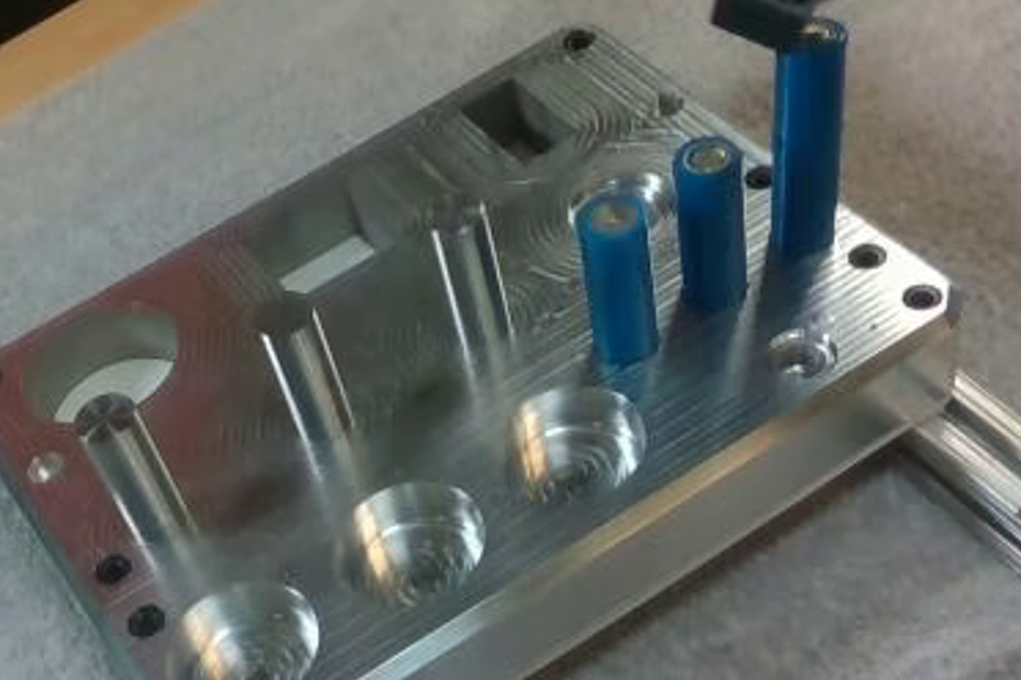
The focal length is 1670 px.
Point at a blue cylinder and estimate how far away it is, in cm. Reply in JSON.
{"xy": [816, 179], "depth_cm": 43.6}
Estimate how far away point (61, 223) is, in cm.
62.0
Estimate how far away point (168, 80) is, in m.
0.659
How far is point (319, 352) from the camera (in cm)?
43.5
